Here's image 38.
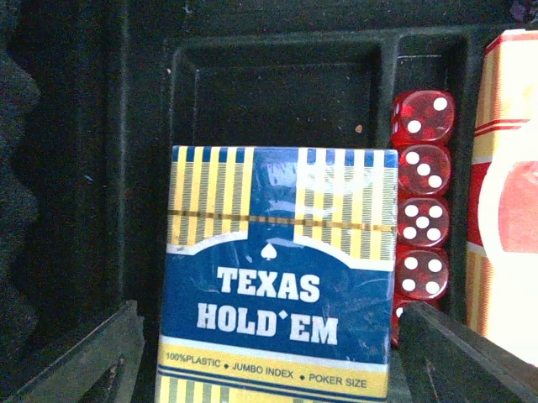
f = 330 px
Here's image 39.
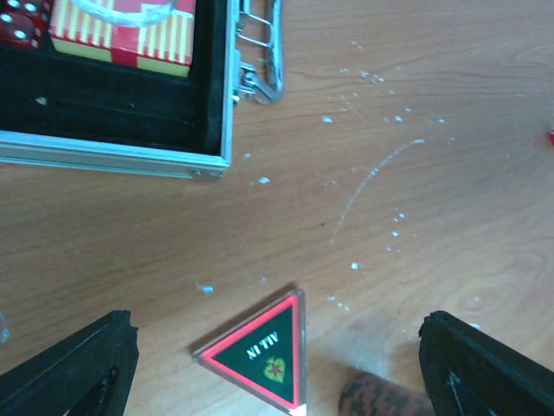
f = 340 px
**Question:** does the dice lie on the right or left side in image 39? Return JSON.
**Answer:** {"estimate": "left"}

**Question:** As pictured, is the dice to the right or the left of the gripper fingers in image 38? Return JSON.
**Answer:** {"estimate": "right"}

